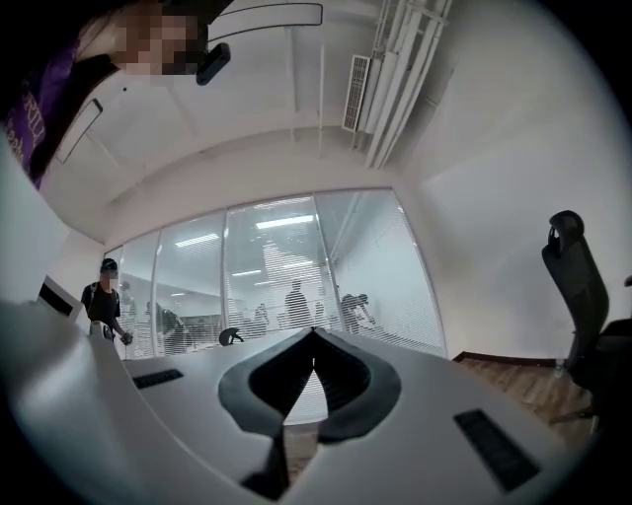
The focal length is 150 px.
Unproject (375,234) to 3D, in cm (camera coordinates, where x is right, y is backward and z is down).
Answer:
(66.3, -158.0, -21.2)

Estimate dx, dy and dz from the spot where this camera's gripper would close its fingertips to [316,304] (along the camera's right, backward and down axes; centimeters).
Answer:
(1.0, -121.1, 41.4)

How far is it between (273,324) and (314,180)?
5.542 ft

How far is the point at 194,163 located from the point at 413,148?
3441mm

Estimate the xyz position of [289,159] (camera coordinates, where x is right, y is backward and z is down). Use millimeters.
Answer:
(-377, -1906, -1349)

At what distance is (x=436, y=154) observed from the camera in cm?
121.2

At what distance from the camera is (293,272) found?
4.613 ft

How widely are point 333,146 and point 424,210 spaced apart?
1.646m

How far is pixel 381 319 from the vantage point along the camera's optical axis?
1.281 m

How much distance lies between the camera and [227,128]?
149.8 centimetres

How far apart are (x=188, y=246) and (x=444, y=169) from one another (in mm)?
3049

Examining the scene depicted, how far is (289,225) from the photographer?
157.8cm

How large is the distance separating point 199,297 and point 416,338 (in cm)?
224.2

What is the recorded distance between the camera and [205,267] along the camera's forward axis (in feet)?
4.524

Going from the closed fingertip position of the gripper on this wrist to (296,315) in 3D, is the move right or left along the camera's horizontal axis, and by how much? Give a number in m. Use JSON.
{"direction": "left", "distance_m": 0.168}

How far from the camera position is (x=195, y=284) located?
131.2 centimetres

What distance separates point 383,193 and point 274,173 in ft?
4.859

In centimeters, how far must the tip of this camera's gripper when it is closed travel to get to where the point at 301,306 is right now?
128.3

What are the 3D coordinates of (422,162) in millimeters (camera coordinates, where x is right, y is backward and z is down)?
(1319, -1448, -1137)

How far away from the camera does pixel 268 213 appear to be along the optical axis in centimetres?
162.1

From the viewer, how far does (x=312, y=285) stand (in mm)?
1374

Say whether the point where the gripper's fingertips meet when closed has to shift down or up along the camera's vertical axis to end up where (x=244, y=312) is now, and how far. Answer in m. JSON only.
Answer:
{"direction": "down", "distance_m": 0.501}
